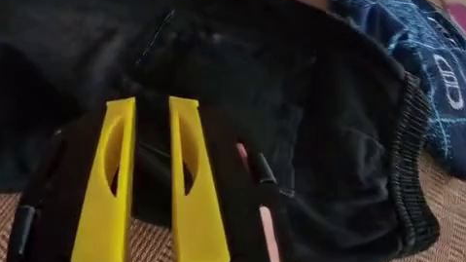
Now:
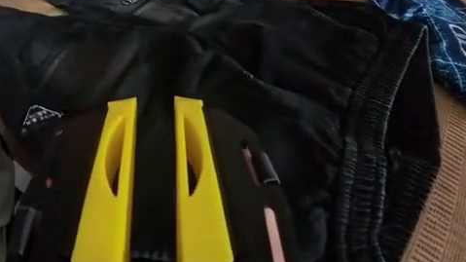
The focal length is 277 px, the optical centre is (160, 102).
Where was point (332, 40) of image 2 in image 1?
[313, 95]
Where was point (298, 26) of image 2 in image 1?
[264, 67]
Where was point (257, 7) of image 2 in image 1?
[200, 25]
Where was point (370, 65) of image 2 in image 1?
[362, 139]
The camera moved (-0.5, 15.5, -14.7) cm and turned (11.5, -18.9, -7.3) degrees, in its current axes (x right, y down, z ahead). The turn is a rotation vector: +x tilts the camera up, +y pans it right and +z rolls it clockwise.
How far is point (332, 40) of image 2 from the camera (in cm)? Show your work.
Same point in image 1: (313, 95)
Lens distortion: too large to triangulate
Depth by eye ≈ 34.6 cm
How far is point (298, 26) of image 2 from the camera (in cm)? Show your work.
Same point in image 1: (264, 67)
Lens distortion: too large to triangulate
Depth by eye ≈ 39.4 cm
